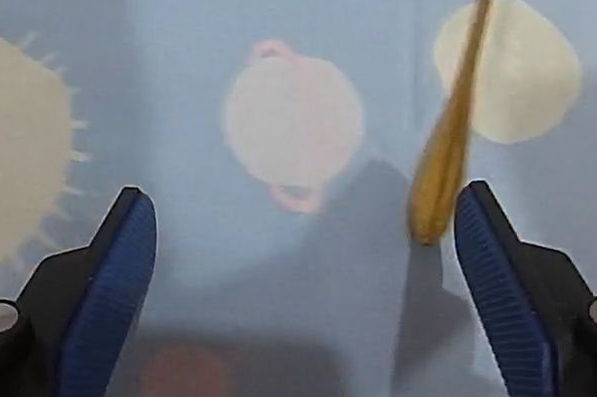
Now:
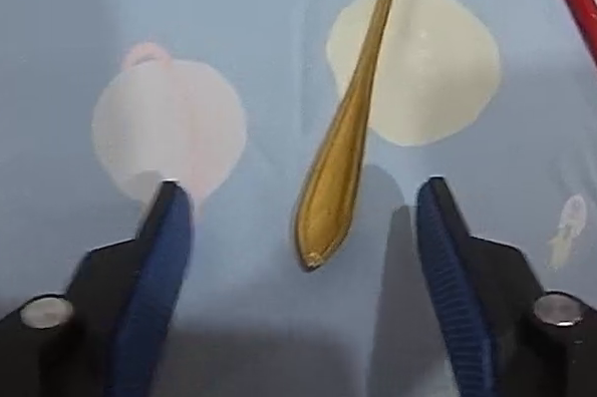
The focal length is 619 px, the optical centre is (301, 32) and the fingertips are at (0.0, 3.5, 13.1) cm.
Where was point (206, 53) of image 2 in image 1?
[327, 52]
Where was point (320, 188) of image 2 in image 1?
[429, 179]
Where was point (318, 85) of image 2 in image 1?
[426, 86]
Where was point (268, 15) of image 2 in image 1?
[380, 20]
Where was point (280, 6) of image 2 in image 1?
[390, 13]
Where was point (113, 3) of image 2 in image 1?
[232, 2]
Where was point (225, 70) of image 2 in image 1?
[344, 68]
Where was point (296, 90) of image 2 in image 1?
[407, 90]
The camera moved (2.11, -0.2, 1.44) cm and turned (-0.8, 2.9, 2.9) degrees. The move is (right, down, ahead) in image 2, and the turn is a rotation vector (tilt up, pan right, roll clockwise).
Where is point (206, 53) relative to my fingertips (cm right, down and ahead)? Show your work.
Match in image 1: (327, 52)
Lens distortion: small
With the camera's turn undone = (327, 52) rotated by (0.8, -2.9, -2.9) degrees = (296, 43)
Shift in x = 296 - 206 = 90 px
Pixels from centre = 296 - 301 = -5 px
Depth = (focal length * move right - pixels from centre * move ahead) / shift = (619 * 2.11 - (-5) * 1.44) / 90 = (1306.09 - (-7.2)) / 90 = 1313.29 / 90 = 14.6 cm
Right of the camera = (x - centre x) * depth / focal length = (206 - 301) * 14.6 / 619 = -2.2 cm
Down from the camera = (y - centre y) * depth / focal length = (53 - 32) * 14.6 / 619 = 0.5 cm
From the fingertips = (right, down, depth) - fingertips = (-2.2, 0.5, 14.6) - (0.0, 3.5, 13.1) = (-2.2, -3.0, 1.5) cm
Between the fingers? no
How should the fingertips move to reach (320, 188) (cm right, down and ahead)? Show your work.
Match in image 1: (429, 179)
Lens distortion: small
With the camera's turn undone = (429, 179) rotated by (0.8, -2.9, -2.9) degrees = (403, 163)
Shift in x = 403 - 320 = 83 px
Pixels from centre = 403 - 301 = 102 px
Depth = (focal length * move right - pixels from centre * move ahead) / shift = (619 * 2.11 - 102 * 1.44) / 83 = (1306.09 - 146.88) / 83 = 1159.21 / 83 = 14.0 cm
Right of the camera = (x - centre x) * depth / focal length = (320 - 301) * 14.0 / 619 = 0.4 cm
Down from the camera = (y - centre y) * depth / focal length = (188 - 32) * 14.0 / 619 = 3.5 cm
From the fingertips = (right, down, depth) - fingertips = (0.4, 3.5, 14.0) - (0.0, 3.5, 13.1) = (0.4, 0.0, 0.9) cm
Between the fingers? maybe
